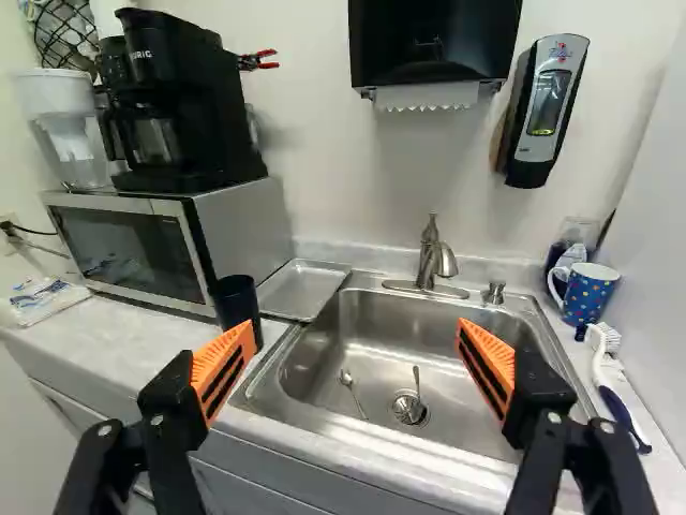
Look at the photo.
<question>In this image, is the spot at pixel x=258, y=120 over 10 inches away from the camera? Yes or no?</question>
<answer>yes</answer>
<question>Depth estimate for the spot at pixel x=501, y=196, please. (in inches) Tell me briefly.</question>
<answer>27.9 inches.</answer>
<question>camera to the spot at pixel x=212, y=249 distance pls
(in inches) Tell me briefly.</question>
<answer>Roughly 22.9 inches.</answer>
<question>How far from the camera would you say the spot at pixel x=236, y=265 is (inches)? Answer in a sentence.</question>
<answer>It's roughly 26.1 inches from the lens.</answer>
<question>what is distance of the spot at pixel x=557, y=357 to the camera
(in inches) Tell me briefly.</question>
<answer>About 21.2 inches.</answer>
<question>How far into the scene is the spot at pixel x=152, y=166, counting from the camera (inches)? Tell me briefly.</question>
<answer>25.0 inches or so.</answer>
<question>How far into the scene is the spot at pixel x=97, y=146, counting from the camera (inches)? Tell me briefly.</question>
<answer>Close to 25.6 inches.</answer>
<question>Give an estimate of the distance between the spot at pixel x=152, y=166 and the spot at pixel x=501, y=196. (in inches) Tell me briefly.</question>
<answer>Roughly 36.1 inches.</answer>
